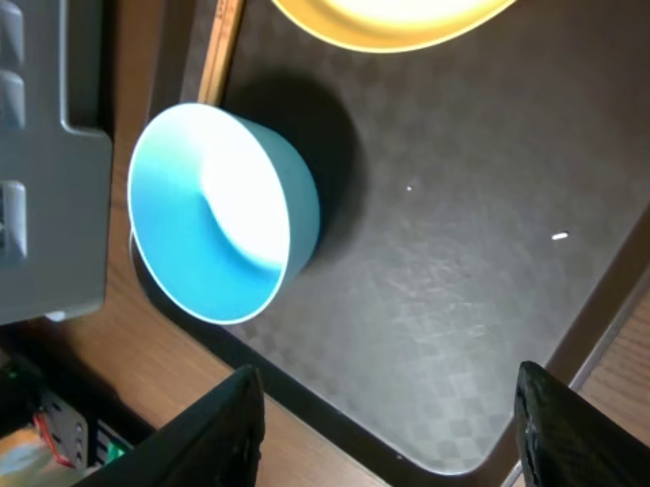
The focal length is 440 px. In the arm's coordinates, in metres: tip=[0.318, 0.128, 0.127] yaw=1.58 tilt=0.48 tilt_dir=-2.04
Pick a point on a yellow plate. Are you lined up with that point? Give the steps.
Yellow plate: pixel (371, 26)
Spot straight below the gripper: (499, 258)
Offset right in the image: about -0.066 m
Offset up in the image: about 0.112 m
Image right, in the arm's axes = (cos(yaw), sin(yaw)) = (cos(1.58), sin(1.58)) = (-0.009, 1.000)
Image up, in the arm's axes = (-sin(yaw), cos(yaw)) = (-1.000, -0.009)
Move = offset right * image right + offset up * image up = -0.066 * (-0.009, 1.000) + 0.112 * (-1.000, -0.009) = (-0.111, -0.067) m
New position = tip + move = (0.318, 0.128) + (-0.111, -0.067) = (0.207, 0.061) m
Distance to move = sqrt((-0.111)^2 + (-0.067)^2) = 0.130 m
Lined up (within 0.02 m)? 0.130 >= 0.02, so no
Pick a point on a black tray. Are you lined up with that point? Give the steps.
Black tray: pixel (527, 133)
Spot straight below the gripper: (499, 258)
Offset right in the image: about 0.010 m
Offset up in the image: about 0.060 m
Image right, in the arm's axes = (cos(yaw), sin(yaw)) = (cos(1.58), sin(1.58)) = (-0.009, 1.000)
Image up, in the arm's axes = (-sin(yaw), cos(yaw)) = (-1.000, -0.009)
Move = offset right * image right + offset up * image up = 0.010 * (-0.009, 1.000) + 0.060 * (-1.000, -0.009) = (-0.060, 0.009) m
New position = tip + move = (0.318, 0.128) + (-0.060, 0.009) = (0.258, 0.137) m
Distance to move = sqrt((-0.060)^2 + 0.009^2) = 0.061 m
Lined up (within 0.02 m)? 0.061 >= 0.02, so no
